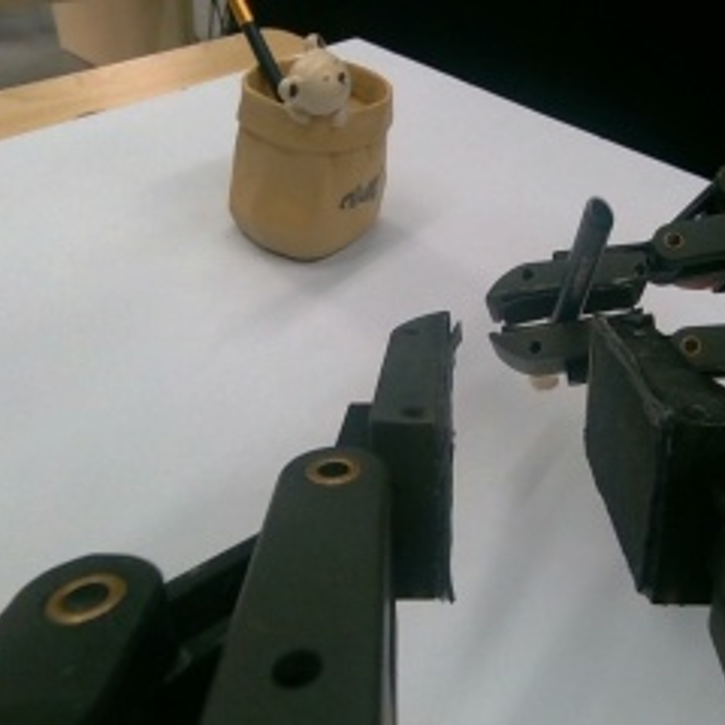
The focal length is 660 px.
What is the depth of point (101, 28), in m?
1.83
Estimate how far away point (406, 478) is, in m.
0.08
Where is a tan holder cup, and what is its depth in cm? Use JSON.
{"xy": [306, 185], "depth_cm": 31.2}
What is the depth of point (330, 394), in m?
0.28
